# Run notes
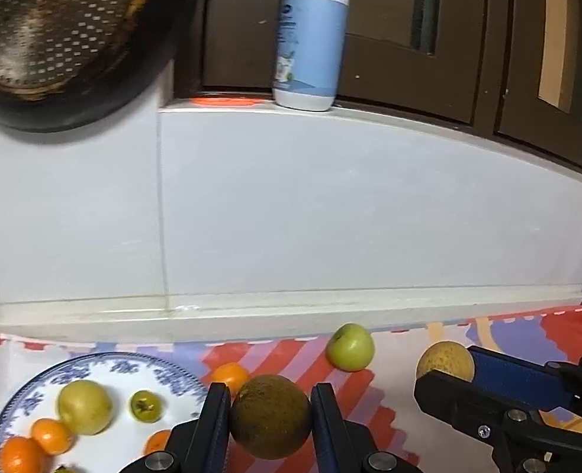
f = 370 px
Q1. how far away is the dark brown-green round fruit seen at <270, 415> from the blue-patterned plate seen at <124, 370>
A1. 278 mm.

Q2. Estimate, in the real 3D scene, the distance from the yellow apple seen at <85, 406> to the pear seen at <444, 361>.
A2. 263 mm.

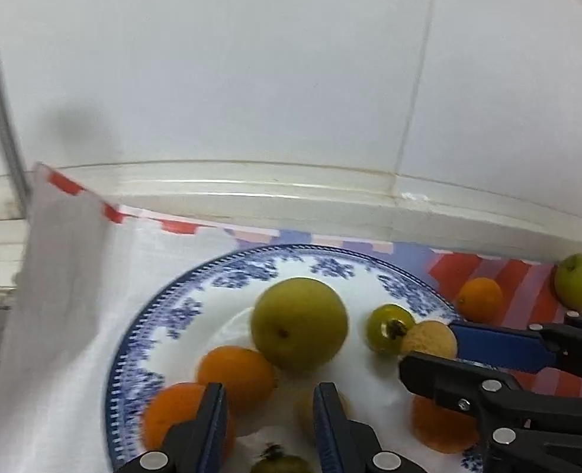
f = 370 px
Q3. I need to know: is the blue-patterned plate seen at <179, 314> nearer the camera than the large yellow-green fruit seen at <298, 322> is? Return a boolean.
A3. False

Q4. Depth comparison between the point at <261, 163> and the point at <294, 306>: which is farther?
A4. The point at <261, 163>.

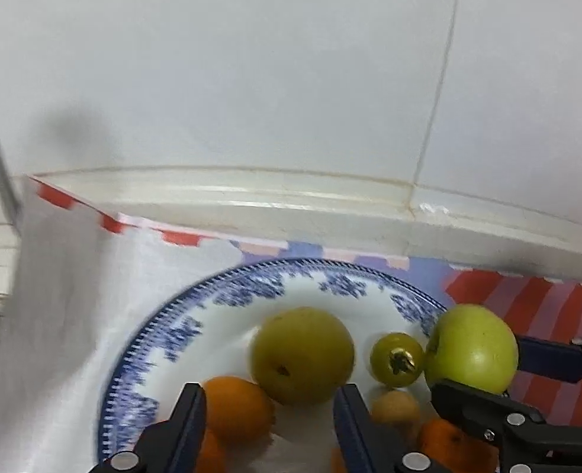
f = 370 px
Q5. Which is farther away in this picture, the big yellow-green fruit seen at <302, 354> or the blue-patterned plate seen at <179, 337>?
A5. The blue-patterned plate.

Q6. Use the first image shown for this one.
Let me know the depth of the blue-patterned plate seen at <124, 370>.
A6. 315 mm.

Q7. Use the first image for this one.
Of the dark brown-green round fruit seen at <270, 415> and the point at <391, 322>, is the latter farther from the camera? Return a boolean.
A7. True

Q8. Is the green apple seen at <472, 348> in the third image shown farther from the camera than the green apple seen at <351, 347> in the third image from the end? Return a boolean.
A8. False

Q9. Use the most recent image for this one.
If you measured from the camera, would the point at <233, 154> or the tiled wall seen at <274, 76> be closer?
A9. The tiled wall seen at <274, 76>.

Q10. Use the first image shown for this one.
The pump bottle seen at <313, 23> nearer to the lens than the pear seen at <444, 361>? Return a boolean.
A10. False

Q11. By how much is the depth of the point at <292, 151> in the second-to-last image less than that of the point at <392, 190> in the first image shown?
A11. 115 mm.

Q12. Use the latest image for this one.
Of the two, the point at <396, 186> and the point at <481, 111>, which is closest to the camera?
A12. The point at <481, 111>.

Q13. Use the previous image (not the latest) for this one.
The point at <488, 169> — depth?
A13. 257 mm.

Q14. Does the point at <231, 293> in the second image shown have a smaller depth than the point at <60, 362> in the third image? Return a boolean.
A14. False

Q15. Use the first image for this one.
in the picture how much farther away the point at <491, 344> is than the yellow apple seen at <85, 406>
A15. 202 mm.

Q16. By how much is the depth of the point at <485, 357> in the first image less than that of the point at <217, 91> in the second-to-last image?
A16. 77 mm.

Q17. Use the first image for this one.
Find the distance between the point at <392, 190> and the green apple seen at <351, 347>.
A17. 165 mm.

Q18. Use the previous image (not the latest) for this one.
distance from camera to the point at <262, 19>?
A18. 194 mm.

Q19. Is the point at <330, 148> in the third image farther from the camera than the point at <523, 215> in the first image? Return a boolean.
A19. False

